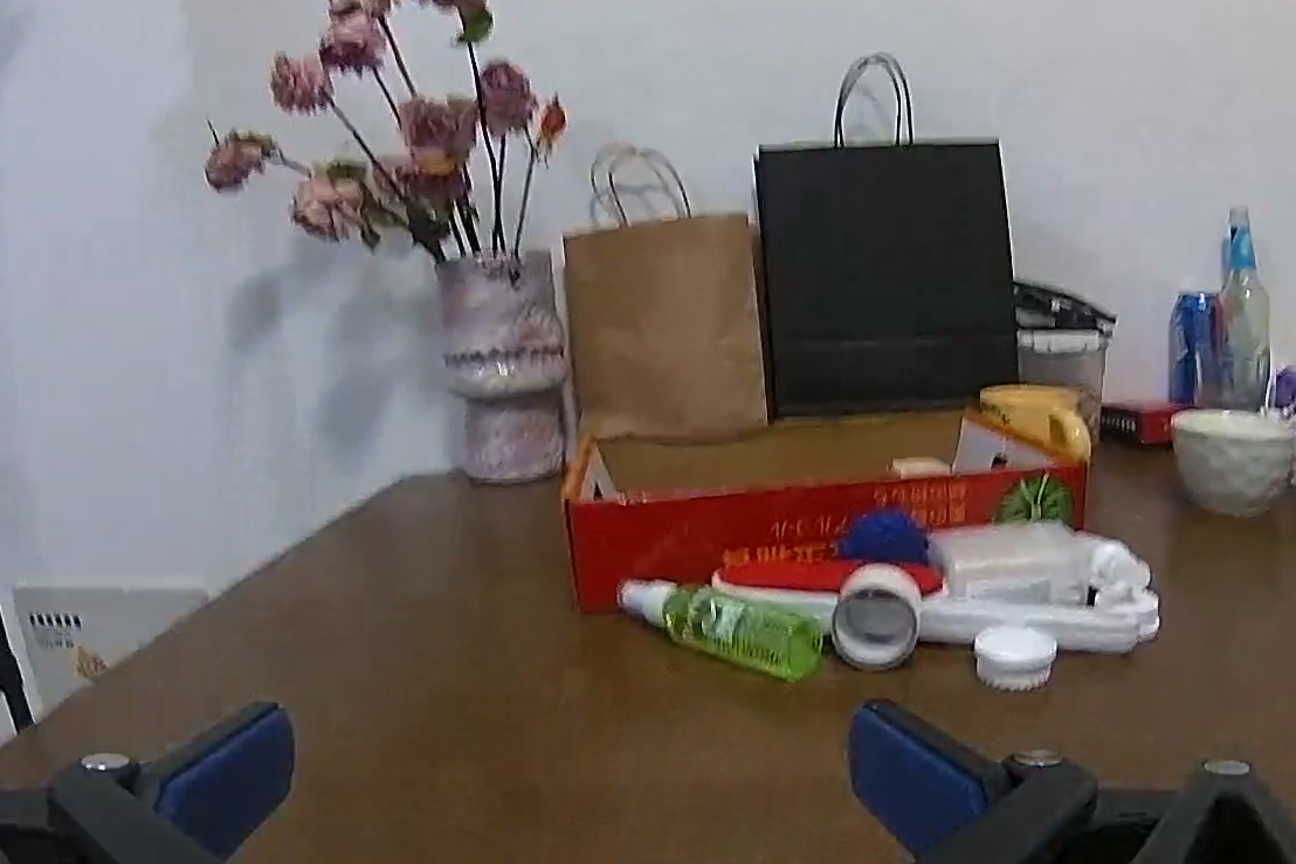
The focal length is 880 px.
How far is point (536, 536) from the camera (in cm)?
70.4
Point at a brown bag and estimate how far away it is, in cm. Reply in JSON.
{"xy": [659, 296], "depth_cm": 90.0}
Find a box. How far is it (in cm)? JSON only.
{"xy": [652, 507], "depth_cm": 50.2}
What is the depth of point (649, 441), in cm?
72.4
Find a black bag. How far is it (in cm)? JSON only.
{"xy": [886, 254], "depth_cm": 80.0}
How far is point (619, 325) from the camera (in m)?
0.920
